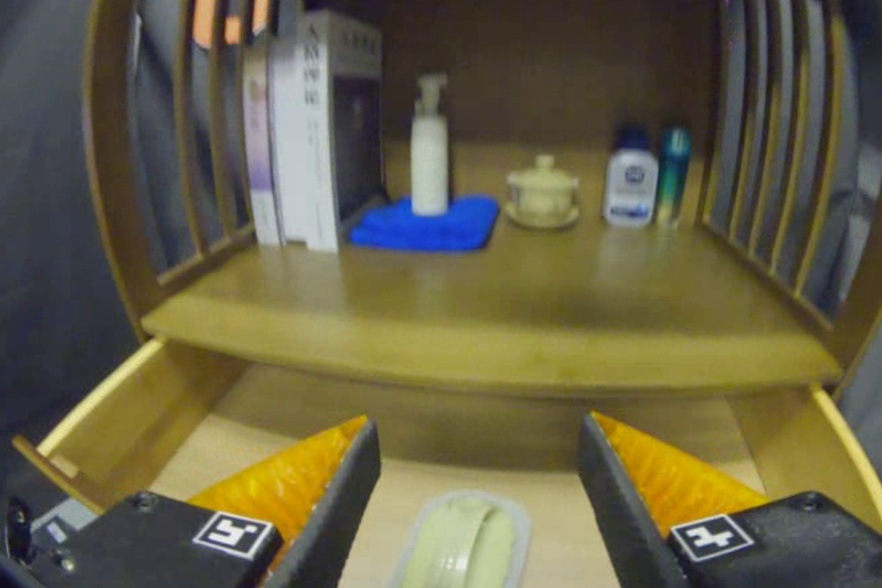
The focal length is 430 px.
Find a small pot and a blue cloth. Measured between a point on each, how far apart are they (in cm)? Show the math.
Small pot: pixel (540, 185), depth ≈ 46.2 cm
Blue cloth: pixel (391, 229), depth ≈ 42.5 cm
Gap across the image ≈ 16.4 cm
Depth gap = 46.2 − 42.5 = 3.7 cm
Distance = √(gap across the image² + depth gap²) = √(16.4² + 3.7²) = 16.8 cm
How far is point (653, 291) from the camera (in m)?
0.344
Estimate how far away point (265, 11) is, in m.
0.348
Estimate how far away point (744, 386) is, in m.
0.220
